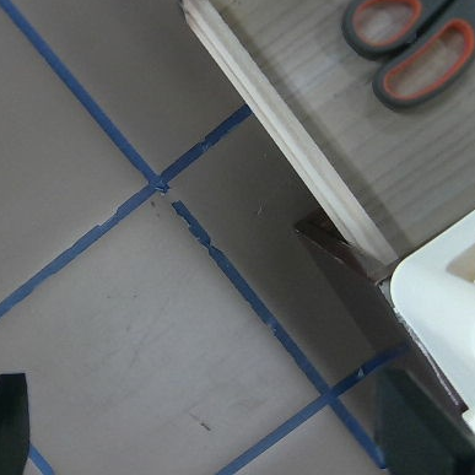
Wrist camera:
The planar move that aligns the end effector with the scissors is 15.4 centimeters right and 13.2 centimeters up.
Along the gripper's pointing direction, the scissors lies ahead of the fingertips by 20.3 centimeters.
